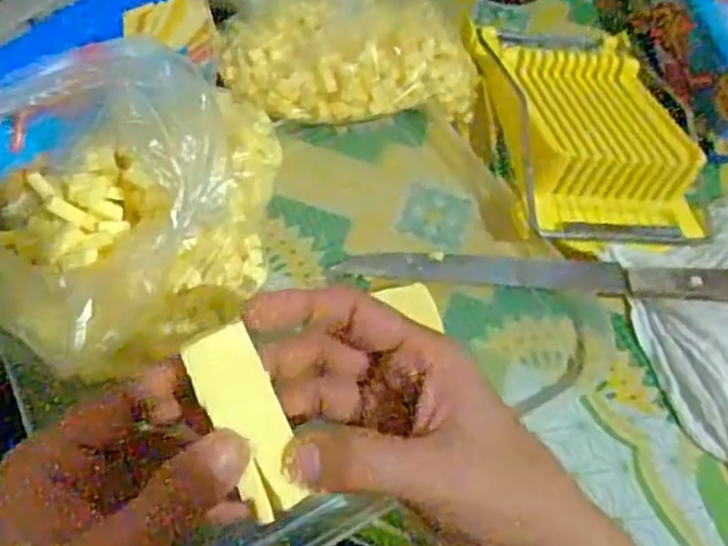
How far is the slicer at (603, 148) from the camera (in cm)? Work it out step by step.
Edge pixels: (472, 26), (704, 237)
Actual size ≈ 21.3 cm
Apparent size = √((704 − 472)² + (237 − 26)²) = 314 px
Focal length ≈ 710 px
Distance = focal length × actual size ÷ apparent size = 710 × 21.3 ÷ 314 = 48.2 cm
